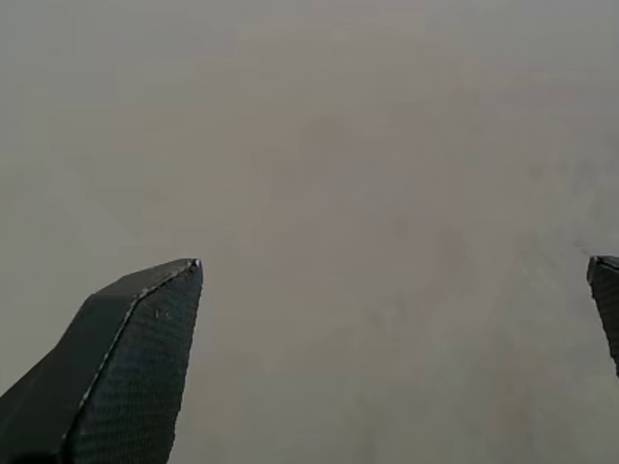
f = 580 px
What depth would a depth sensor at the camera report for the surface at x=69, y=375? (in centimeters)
about 6.4 centimetres
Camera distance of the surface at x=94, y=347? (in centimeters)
about 6.7 centimetres
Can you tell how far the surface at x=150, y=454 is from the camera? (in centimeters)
about 7.7 centimetres
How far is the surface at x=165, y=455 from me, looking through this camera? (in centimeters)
about 8.4 centimetres
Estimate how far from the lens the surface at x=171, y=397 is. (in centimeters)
about 8.7 centimetres
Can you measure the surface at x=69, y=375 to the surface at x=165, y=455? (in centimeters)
about 2.7 centimetres
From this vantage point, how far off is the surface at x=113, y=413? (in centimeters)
about 6.6 centimetres
